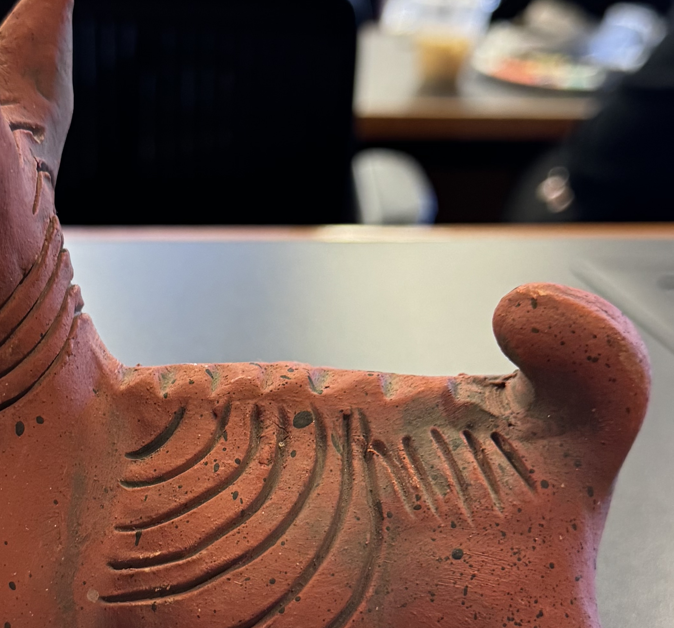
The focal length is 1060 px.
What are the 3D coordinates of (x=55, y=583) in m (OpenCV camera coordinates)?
(-0.11, 0.11, 0.42)

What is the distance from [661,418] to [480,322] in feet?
0.57

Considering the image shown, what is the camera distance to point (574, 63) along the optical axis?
2.00 m

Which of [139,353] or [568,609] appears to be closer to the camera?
[568,609]

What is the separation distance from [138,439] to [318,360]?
17.0 inches

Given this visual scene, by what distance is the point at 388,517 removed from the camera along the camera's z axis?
440 mm

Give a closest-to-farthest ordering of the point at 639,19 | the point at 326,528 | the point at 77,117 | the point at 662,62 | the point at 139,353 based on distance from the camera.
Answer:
the point at 326,528 → the point at 139,353 → the point at 77,117 → the point at 662,62 → the point at 639,19

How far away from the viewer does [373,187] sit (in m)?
1.47

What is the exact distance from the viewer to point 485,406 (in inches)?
18.1

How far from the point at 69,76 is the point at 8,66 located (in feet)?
0.11

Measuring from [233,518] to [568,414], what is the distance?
143 mm

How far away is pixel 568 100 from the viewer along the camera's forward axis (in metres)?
1.85

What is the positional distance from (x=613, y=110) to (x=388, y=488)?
3.87 ft

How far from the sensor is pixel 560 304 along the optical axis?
429mm

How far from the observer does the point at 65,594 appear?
42cm

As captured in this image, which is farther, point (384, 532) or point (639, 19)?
point (639, 19)

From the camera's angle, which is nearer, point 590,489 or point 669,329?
point 590,489

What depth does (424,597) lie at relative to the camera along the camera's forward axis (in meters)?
0.44

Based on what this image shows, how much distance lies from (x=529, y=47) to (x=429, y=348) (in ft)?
4.20

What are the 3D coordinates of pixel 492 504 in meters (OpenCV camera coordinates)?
(0.06, 0.08, 0.45)

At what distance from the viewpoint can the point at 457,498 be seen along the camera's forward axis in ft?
1.46

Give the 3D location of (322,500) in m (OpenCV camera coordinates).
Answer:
(-0.01, 0.08, 0.44)

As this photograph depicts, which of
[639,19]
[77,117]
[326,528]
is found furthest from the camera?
[639,19]
